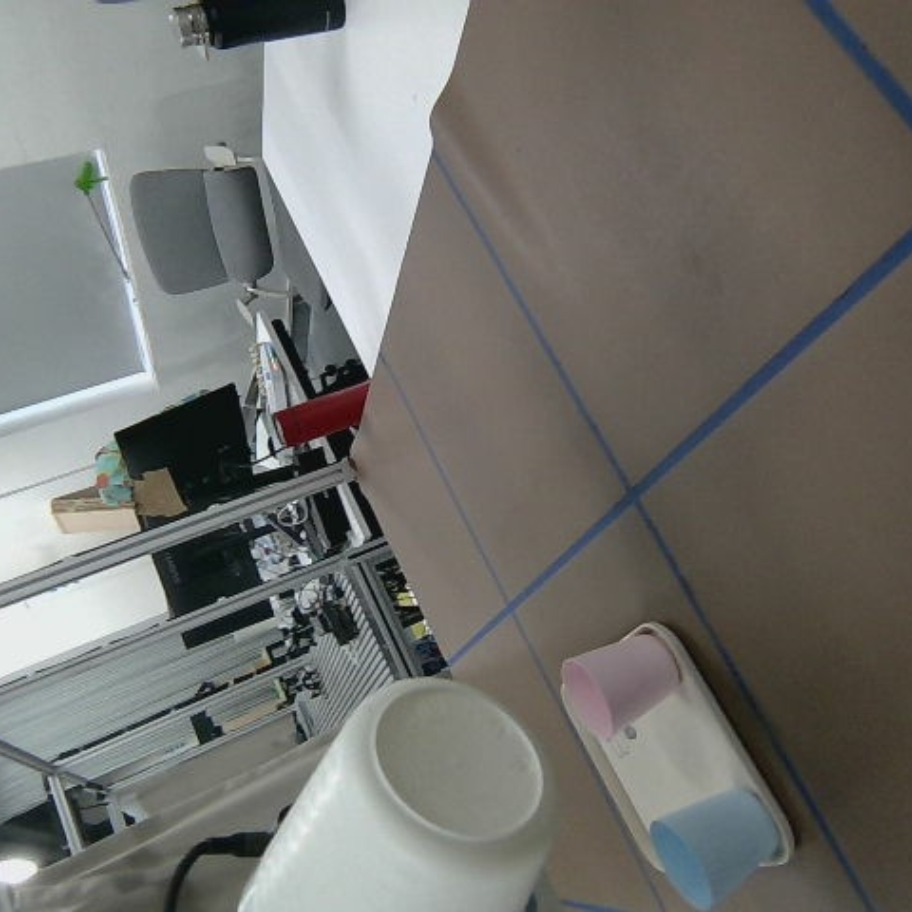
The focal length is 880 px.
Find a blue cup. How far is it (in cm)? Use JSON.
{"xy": [713, 844], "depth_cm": 71.4}
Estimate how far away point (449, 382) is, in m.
1.046
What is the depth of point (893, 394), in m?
0.478
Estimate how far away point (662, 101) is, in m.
0.561
